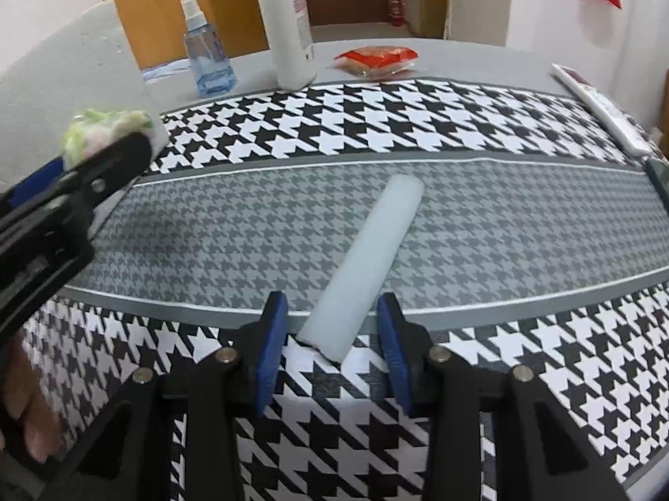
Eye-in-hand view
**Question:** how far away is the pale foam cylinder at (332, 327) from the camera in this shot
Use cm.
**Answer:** 12.1cm

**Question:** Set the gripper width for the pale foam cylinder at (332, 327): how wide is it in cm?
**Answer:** 2.3cm

